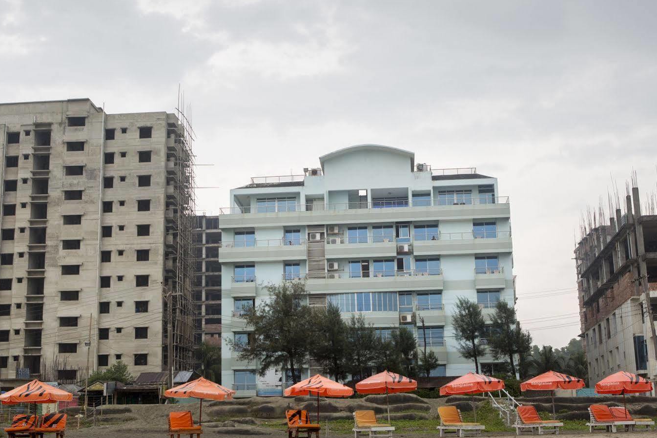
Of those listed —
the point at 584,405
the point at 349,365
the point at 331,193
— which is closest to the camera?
the point at 584,405

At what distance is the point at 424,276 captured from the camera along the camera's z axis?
7215cm

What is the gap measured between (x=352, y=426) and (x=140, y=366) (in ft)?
149

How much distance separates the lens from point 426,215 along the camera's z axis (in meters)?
74.6

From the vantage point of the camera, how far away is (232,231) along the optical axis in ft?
250

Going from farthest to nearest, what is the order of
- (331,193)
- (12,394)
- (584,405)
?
(331,193)
(584,405)
(12,394)

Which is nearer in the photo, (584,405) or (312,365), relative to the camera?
(584,405)

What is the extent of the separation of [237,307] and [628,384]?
44.8 metres

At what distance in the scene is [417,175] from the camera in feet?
254

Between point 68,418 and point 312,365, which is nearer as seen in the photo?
point 68,418

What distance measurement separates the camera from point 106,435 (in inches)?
1398

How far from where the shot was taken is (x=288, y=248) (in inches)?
2910

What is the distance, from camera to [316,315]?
6150cm

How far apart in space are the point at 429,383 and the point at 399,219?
1562 centimetres

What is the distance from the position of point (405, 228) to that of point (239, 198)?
16328 mm

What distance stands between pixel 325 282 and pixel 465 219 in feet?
46.6

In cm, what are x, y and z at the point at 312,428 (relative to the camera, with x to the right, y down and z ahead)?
(-61, 780, 3001)

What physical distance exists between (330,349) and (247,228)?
18.7 m

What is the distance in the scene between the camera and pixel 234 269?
75.4 meters

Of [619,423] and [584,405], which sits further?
[584,405]

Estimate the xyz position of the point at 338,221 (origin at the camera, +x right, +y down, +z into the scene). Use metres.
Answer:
(0.97, 0.28, 75.11)

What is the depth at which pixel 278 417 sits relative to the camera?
149 ft

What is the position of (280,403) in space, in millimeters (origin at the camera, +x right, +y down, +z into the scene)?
(-2821, 10785, 47158)
